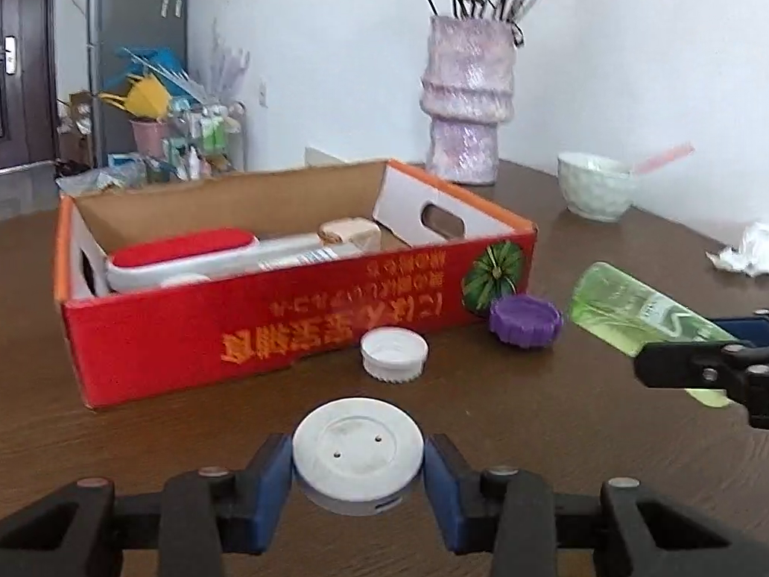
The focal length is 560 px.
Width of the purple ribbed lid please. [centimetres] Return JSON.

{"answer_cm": 5.2}

